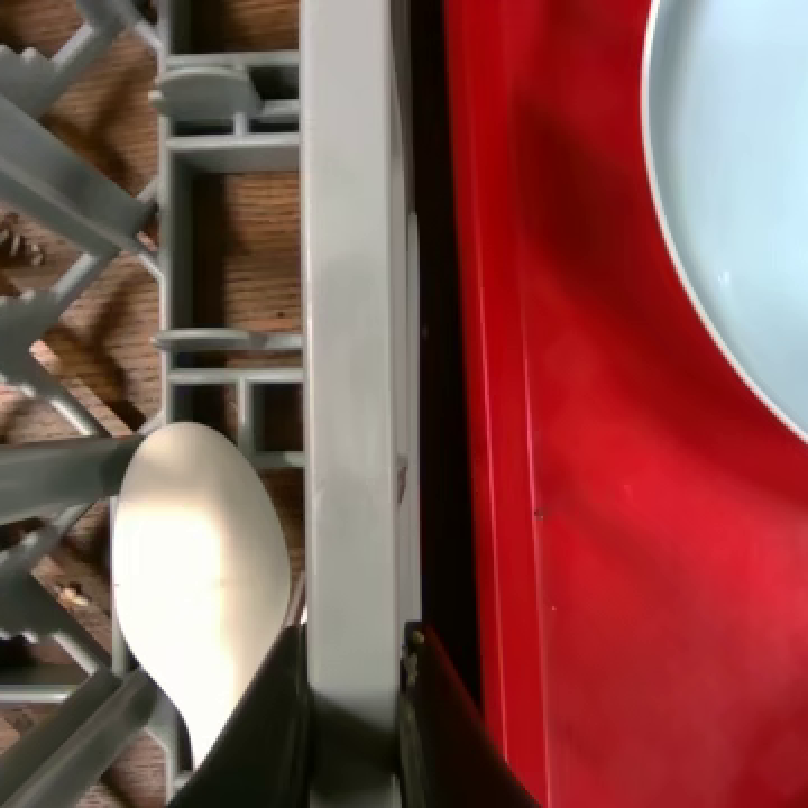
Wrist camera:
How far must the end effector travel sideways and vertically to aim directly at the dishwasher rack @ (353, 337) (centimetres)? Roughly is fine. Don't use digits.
Left zero centimetres / up five centimetres.
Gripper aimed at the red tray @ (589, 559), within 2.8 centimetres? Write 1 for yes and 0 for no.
0
